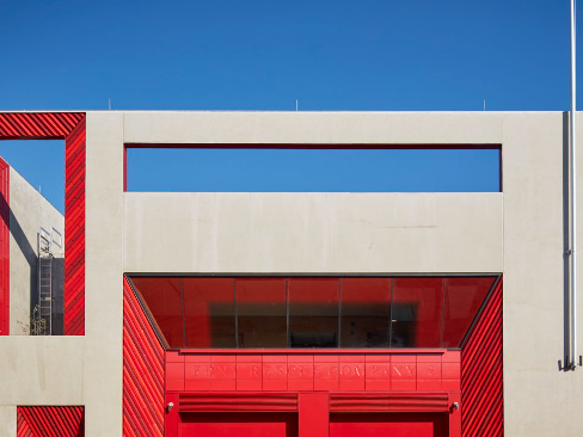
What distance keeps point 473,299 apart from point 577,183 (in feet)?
15.7

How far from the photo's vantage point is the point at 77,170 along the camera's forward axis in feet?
67.7

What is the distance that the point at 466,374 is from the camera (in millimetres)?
19786

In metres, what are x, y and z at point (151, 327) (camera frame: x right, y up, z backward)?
(-4.29, -3.36, -20.32)

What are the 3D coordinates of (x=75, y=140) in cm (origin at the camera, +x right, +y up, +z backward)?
(-661, 239, -2074)

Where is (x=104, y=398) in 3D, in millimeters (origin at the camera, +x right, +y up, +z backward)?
(-5541, -5343, -19652)

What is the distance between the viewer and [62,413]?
1986 centimetres

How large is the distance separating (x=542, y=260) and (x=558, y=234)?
0.94 meters

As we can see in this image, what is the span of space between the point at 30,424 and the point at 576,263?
17.2 m

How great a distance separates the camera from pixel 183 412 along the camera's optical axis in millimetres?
20193

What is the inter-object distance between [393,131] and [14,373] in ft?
44.4

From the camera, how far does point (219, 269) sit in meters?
20.0

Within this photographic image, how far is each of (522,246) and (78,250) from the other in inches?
533

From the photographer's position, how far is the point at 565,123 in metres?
20.2

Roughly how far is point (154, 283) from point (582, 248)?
13.1m

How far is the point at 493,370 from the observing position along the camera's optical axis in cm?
1957

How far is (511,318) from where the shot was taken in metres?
19.7

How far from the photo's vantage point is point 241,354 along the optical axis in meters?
20.2
